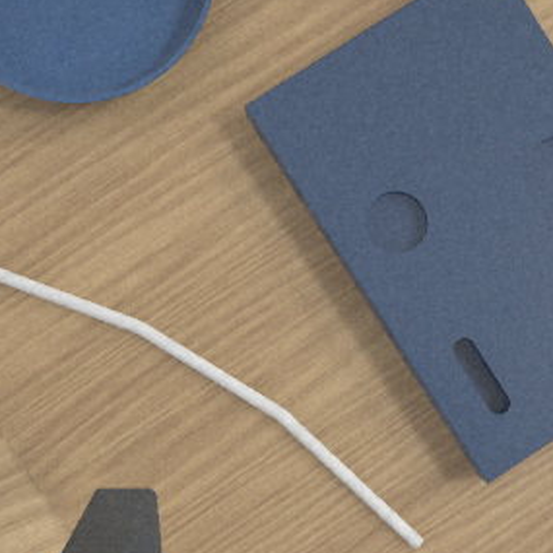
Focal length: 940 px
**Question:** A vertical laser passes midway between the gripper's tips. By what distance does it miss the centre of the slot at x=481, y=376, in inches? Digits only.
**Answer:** 1.6

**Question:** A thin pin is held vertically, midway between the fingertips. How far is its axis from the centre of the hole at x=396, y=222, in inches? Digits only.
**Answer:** 2.6

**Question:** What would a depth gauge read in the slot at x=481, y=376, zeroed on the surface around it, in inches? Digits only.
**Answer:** 0.3

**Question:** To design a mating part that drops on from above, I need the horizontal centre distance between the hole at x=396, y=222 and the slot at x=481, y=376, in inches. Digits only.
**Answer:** 2.1

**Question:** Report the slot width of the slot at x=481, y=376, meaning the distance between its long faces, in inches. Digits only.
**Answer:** 0.3

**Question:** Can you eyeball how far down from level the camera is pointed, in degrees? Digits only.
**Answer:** 85

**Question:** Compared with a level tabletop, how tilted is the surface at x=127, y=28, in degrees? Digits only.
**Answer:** 0

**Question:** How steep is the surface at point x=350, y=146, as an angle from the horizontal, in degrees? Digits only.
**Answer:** 0

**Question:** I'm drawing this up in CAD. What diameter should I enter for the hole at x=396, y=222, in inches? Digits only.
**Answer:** 0.7

